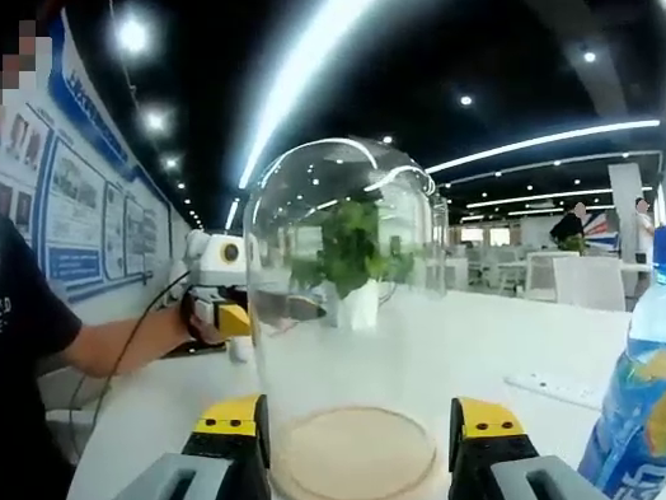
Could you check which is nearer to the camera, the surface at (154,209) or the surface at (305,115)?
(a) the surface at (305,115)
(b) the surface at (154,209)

a

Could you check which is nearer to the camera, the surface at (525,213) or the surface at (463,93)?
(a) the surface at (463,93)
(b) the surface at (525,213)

a

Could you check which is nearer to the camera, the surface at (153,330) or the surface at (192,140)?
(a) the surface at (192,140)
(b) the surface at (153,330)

b

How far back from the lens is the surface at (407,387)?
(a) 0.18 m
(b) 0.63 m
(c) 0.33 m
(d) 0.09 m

c

